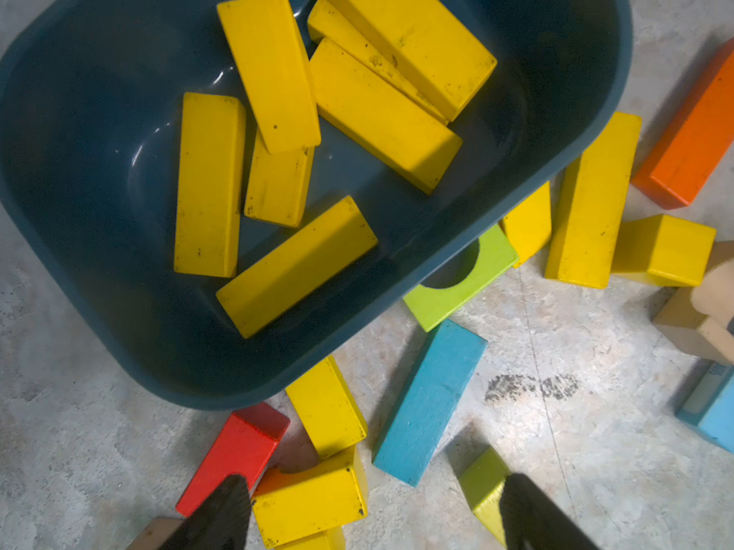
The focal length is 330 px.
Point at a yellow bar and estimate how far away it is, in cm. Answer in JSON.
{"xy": [215, 115], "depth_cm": 17.4}
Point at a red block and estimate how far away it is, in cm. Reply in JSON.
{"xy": [254, 429], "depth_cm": 17.3}
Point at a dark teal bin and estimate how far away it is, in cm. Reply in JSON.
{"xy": [94, 76], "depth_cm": 14.6}
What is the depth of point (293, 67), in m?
0.160
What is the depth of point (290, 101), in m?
0.165
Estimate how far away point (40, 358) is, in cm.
19.8
